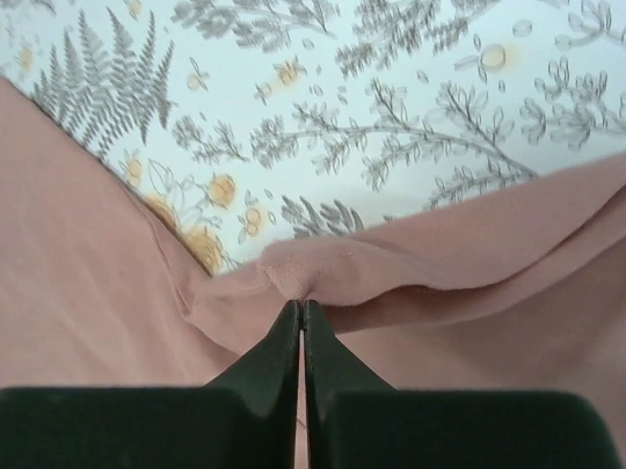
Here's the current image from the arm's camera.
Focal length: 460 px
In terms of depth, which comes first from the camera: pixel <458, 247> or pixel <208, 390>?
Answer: Pixel <208, 390>
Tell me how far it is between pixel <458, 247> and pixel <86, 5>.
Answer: Approx. 29.4 cm
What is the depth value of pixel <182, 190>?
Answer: Approx. 26.1 cm
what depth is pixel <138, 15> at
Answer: Approx. 28.2 cm
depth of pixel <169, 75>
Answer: Approx. 26.7 cm
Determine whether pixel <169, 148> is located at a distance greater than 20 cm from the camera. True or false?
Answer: True
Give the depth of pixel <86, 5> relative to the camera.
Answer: Approx. 30.8 cm
